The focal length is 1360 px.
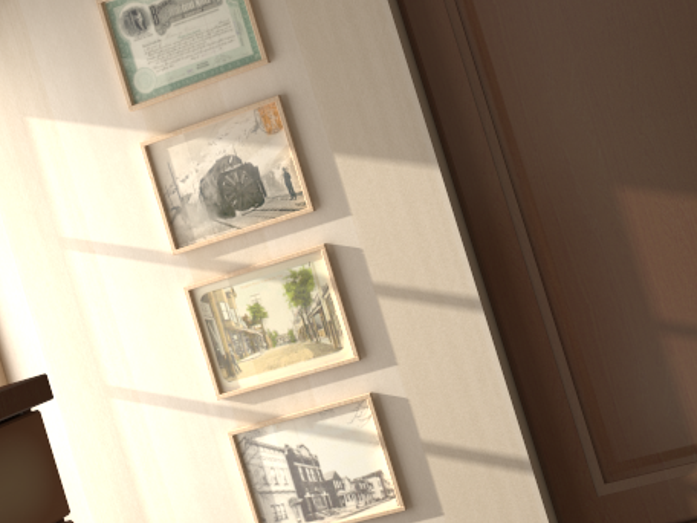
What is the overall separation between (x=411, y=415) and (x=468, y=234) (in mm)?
307

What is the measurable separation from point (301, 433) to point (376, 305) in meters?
0.26

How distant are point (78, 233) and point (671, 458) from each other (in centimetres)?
107

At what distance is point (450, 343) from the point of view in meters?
2.19

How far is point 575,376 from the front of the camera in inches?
85.5

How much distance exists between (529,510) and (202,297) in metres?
0.65

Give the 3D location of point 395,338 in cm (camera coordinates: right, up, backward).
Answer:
(8, -12, -222)

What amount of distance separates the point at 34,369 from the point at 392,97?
82 cm

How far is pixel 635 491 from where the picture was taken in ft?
7.06

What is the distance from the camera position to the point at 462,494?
2.21 meters

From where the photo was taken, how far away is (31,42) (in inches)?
93.6

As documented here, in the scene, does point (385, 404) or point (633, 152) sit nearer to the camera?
point (633, 152)

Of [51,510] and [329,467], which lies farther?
[329,467]

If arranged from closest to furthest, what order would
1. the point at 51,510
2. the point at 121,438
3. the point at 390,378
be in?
the point at 51,510, the point at 390,378, the point at 121,438

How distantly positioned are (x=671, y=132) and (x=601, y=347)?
1.18ft

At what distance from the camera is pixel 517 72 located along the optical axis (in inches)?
84.1

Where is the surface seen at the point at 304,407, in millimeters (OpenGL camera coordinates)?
(-71, -241, -2289)

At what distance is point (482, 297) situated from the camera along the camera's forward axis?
2178mm

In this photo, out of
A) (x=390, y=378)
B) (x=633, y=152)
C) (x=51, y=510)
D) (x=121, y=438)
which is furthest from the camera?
(x=121, y=438)

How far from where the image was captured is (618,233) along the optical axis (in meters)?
2.11

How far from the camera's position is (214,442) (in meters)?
2.35

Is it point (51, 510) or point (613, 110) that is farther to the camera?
point (613, 110)

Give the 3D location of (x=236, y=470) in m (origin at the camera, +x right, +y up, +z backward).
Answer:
(-0.19, -0.35, -2.35)
